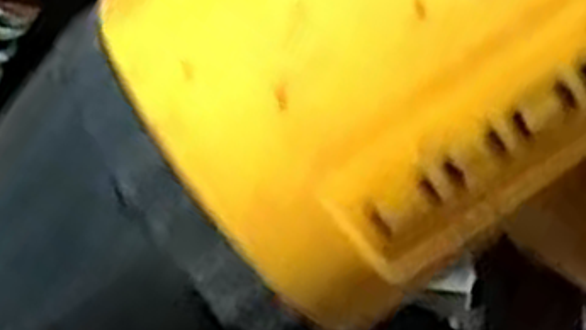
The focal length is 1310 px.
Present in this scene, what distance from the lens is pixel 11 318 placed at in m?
0.173

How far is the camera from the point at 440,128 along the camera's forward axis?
0.160 metres

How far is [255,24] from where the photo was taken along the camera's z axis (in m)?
0.160

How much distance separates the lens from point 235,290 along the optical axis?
164 millimetres

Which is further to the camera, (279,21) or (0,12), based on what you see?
(0,12)

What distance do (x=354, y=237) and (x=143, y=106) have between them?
0.031m

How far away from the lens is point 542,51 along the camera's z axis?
15.7 cm

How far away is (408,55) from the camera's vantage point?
15.7 cm

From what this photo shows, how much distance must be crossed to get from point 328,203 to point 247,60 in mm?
20

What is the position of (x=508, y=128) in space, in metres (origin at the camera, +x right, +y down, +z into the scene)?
(0.027, -0.005, 0.161)

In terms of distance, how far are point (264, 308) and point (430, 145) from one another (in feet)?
0.097

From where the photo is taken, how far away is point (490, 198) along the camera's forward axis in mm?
167

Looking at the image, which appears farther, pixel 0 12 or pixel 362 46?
pixel 0 12

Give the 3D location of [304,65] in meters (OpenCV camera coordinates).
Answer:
(0.001, -0.012, 0.158)

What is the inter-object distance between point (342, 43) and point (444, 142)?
1.8 centimetres

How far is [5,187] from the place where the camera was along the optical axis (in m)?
0.174

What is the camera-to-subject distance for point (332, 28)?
0.158m

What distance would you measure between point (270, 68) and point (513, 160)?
0.107 ft

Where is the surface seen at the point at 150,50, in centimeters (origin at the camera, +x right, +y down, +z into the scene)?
(-1.8, -1.4, 16.4)

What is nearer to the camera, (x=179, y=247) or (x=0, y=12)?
(x=179, y=247)

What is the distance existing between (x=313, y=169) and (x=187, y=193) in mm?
16
